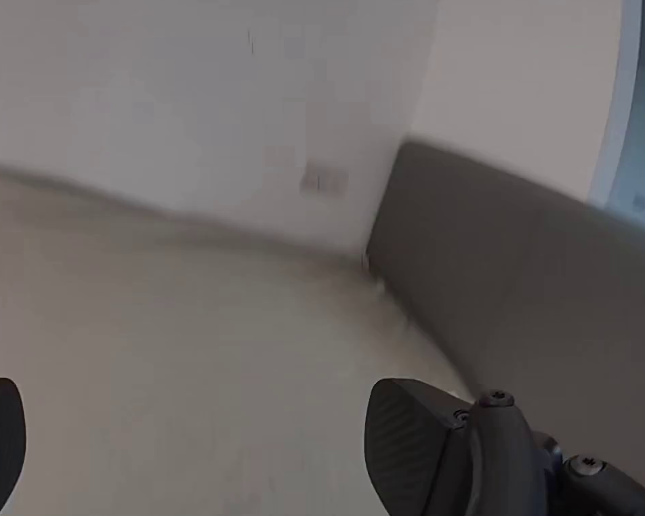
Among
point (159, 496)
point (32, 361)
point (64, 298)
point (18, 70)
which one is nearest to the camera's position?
point (159, 496)

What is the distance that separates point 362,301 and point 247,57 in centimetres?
89.2

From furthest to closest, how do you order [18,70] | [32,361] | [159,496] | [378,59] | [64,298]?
[378,59] → [18,70] → [64,298] → [32,361] → [159,496]

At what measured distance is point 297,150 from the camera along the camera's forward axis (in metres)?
1.380

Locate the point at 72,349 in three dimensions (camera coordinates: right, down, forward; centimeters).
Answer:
(-42.0, 17.5, 56.1)

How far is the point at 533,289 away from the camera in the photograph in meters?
0.827

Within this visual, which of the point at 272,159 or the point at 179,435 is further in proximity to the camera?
the point at 272,159

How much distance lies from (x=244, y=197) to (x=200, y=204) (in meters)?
0.166

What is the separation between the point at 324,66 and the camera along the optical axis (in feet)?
4.196

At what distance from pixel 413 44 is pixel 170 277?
1.235m

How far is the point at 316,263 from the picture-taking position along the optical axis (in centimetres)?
135.0

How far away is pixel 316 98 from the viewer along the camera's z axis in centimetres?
132.0

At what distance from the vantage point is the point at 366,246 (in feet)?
5.187

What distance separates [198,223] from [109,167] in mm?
385

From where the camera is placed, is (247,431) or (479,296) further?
(479,296)

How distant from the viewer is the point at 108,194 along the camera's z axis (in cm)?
121.6

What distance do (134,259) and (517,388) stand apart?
0.993m

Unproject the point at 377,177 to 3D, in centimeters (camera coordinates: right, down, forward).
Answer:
(22.6, -31.4, 153.0)

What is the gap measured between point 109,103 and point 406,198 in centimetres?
109.5

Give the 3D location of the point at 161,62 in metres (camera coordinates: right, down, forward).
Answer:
(-0.509, -0.658, 1.090)

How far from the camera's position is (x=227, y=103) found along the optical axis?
1226 mm

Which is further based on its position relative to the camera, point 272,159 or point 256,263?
point 272,159

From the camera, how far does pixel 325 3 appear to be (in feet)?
3.878
